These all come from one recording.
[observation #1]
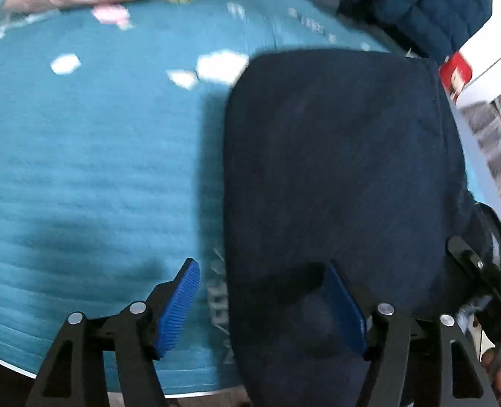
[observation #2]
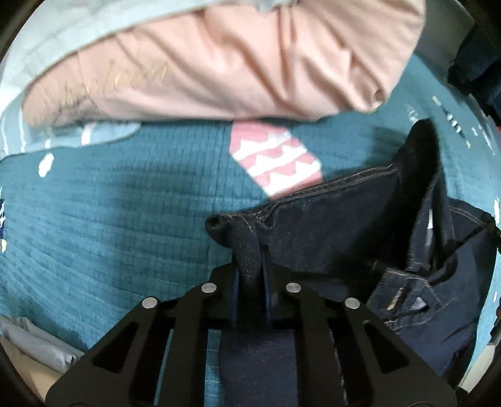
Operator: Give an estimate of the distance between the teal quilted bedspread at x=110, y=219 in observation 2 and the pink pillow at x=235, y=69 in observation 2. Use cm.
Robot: 15.6 cm or so.
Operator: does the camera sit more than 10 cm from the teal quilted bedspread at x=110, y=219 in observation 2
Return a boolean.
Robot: True
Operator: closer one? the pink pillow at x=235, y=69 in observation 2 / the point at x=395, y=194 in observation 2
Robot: The pink pillow at x=235, y=69 in observation 2 is closer.
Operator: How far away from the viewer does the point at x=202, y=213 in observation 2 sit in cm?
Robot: About 14.5 cm from the camera.
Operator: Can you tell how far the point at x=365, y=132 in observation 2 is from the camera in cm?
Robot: 18.2 cm from the camera.
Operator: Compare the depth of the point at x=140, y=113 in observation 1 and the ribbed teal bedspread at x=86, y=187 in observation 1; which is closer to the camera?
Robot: The ribbed teal bedspread at x=86, y=187 in observation 1 sits closer.
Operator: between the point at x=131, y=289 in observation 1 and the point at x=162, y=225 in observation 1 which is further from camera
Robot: The point at x=162, y=225 in observation 1 is further.
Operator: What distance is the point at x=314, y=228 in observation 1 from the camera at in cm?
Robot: Somewhere near 13.6 cm.
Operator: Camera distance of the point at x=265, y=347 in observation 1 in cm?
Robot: 12.6 cm.
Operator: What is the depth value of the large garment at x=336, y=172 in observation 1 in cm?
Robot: About 14.0 cm from the camera.
